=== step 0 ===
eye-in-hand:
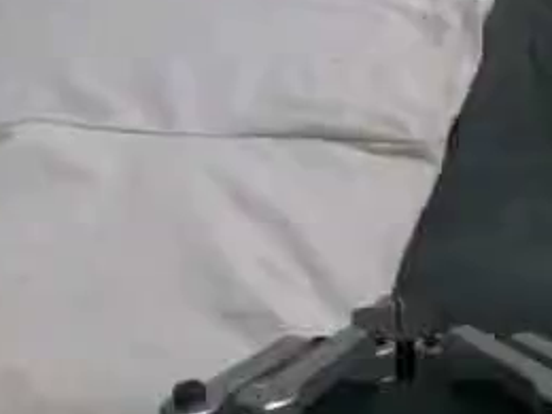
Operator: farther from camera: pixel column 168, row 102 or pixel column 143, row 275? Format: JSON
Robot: {"answer": "pixel column 168, row 102"}
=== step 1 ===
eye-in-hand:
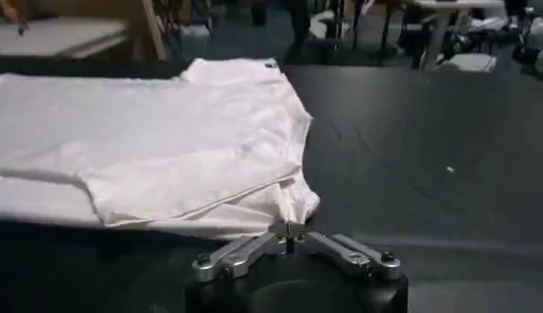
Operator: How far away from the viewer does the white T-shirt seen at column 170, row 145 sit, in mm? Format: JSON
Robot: {"answer_mm": 331}
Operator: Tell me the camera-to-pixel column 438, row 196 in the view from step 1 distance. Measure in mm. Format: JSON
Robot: {"answer_mm": 269}
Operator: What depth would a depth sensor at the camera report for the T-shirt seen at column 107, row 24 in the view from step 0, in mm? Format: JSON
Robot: {"answer_mm": 402}
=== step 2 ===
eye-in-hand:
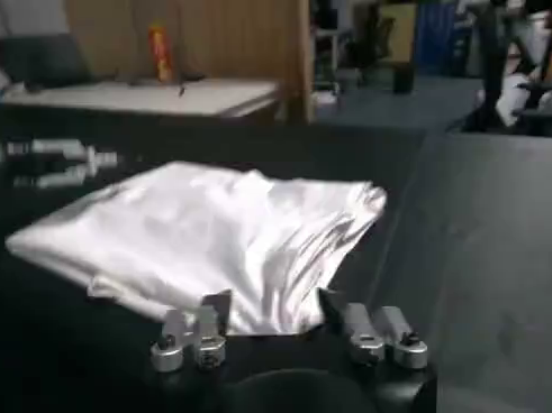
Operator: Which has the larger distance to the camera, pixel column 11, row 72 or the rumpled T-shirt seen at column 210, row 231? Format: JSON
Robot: {"answer": "pixel column 11, row 72"}
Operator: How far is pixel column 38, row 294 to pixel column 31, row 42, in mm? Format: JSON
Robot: {"answer_mm": 1536}
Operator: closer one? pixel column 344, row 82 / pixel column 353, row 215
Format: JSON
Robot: {"answer": "pixel column 353, row 215"}
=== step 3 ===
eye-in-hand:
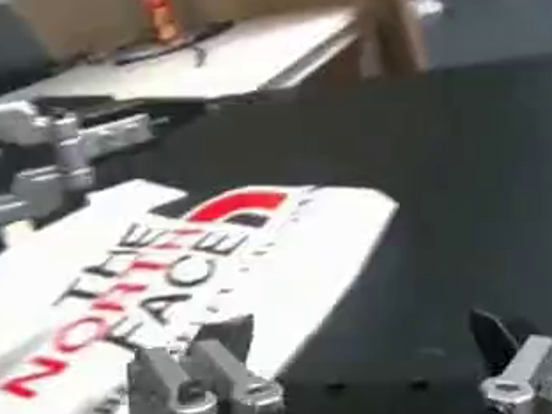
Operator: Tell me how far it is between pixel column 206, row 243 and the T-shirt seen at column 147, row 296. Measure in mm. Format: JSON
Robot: {"answer_mm": 65}
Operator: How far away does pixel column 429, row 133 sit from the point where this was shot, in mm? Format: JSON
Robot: {"answer_mm": 510}
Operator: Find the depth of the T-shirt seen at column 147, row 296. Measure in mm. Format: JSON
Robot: {"answer_mm": 399}
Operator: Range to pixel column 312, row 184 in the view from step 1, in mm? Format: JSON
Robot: {"answer_mm": 288}
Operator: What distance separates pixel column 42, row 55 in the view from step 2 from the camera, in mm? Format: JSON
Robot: {"answer_mm": 1450}
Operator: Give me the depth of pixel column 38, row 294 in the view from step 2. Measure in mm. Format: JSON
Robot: {"answer_mm": 296}
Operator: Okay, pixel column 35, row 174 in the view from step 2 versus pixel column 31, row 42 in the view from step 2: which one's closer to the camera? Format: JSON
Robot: {"answer": "pixel column 35, row 174 in the view from step 2"}
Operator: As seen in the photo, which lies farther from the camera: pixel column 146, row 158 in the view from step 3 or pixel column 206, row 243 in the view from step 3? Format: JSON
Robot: {"answer": "pixel column 146, row 158 in the view from step 3"}
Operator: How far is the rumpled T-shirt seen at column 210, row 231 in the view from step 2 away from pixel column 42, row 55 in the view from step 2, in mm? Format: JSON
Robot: {"answer_mm": 1569}
